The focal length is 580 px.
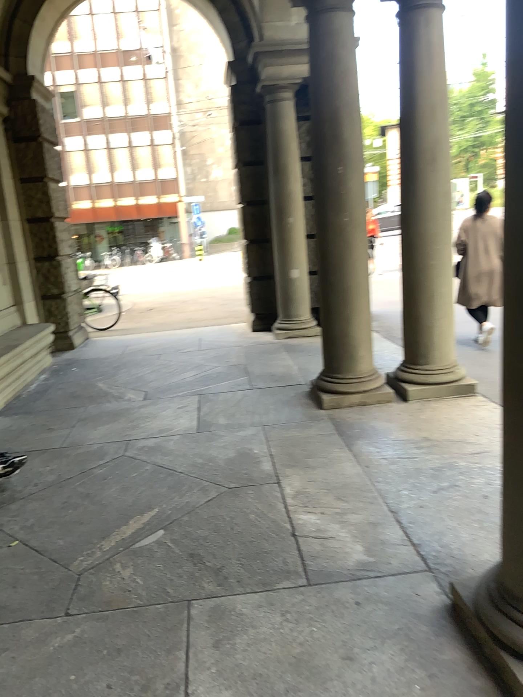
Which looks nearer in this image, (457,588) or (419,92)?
(457,588)

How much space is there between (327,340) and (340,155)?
142cm

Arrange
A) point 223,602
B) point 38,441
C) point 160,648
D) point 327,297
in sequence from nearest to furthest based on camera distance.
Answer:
point 160,648 < point 223,602 < point 38,441 < point 327,297

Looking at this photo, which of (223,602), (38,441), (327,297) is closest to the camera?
(223,602)

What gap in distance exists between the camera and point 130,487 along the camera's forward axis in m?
3.39

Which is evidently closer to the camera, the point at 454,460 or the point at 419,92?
the point at 454,460

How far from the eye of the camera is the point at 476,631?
193 centimetres

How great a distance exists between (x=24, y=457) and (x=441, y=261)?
3.43 meters

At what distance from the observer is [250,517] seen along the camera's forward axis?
2.94 m

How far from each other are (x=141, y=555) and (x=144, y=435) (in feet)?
5.30

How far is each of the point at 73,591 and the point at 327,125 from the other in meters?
3.44

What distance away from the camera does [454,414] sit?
4.23m

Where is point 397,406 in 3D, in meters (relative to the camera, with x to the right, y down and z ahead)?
(1.06, 0.50, 4.50)

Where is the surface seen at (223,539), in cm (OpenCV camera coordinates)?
(-17, 94, 275)

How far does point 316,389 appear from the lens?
464 centimetres

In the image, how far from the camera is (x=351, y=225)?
446cm

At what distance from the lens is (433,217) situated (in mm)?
4527

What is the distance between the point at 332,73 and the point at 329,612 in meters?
3.60

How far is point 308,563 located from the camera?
2.51 m

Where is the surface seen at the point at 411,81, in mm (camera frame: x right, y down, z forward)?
(1109, -1905, 4273)

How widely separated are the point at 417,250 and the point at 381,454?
1.77 meters

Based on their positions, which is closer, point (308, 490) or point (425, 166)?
point (308, 490)

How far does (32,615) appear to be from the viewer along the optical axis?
7.58 ft
